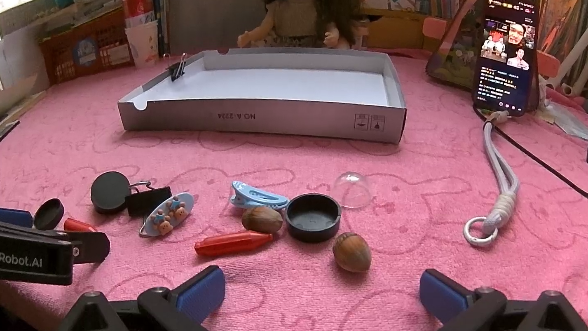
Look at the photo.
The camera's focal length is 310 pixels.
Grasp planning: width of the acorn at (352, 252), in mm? It's about 20 mm across.
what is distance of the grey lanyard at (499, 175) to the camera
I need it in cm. Roughly 23.2 cm from the viewpoint.
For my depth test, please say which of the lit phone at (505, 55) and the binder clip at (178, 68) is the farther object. The binder clip is deeper.
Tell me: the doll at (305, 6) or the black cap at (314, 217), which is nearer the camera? The nearer one is the black cap.
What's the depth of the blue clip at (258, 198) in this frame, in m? 0.192 m, roughly.
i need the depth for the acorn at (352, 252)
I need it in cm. 15.8 cm, roughly.
